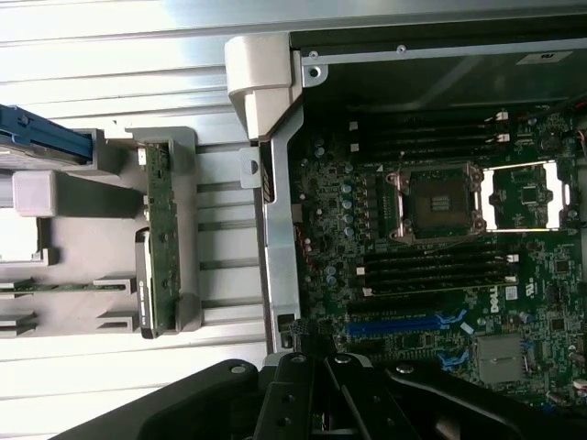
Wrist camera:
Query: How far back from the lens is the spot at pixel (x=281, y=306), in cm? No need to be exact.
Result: 20 centimeters.
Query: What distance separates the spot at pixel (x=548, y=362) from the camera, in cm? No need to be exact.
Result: 36 centimeters or so.
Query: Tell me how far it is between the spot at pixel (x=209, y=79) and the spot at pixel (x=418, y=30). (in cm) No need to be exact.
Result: I get 23 centimeters.
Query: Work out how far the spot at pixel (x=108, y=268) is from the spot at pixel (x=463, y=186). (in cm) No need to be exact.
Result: About 36 centimeters, straight-line.
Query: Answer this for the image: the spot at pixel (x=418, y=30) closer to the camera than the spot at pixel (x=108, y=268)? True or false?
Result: true
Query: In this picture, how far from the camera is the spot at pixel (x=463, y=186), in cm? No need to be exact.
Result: Approximately 35 centimeters.
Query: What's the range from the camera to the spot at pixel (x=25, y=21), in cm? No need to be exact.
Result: That's 36 centimeters.
